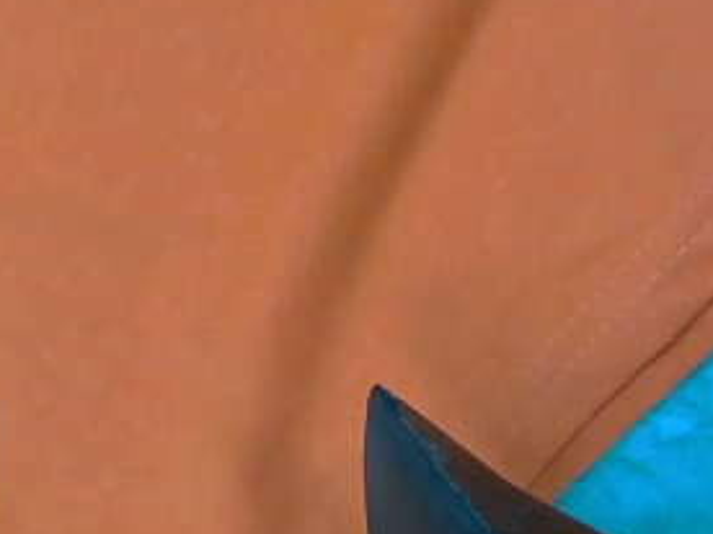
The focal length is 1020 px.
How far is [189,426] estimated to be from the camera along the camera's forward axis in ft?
0.834

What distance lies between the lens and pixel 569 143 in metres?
0.232

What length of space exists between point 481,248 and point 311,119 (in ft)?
0.161

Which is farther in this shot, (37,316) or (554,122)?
(37,316)

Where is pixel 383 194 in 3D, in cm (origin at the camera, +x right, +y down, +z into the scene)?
(0.6, -1.7, 24.0)

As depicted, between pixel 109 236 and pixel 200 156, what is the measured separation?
0.103ft

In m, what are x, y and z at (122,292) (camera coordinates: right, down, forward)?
(-0.059, 0.007, 0.253)

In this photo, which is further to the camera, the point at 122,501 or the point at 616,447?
the point at 122,501

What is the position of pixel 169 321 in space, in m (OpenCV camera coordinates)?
(-0.047, 0.014, 0.252)

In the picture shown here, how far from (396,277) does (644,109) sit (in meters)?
0.064

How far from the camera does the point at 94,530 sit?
26.3 cm

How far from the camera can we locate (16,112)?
252 mm

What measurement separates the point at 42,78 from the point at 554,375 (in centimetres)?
14.3

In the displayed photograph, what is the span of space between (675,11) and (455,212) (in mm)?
61

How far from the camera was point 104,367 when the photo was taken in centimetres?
25.6

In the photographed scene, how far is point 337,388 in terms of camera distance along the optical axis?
0.247m

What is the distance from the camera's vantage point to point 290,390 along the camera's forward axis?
0.817 ft

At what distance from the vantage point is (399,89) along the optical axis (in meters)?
0.236

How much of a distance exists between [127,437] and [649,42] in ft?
0.506

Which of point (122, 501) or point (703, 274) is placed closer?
point (703, 274)

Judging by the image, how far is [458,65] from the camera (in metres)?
0.234
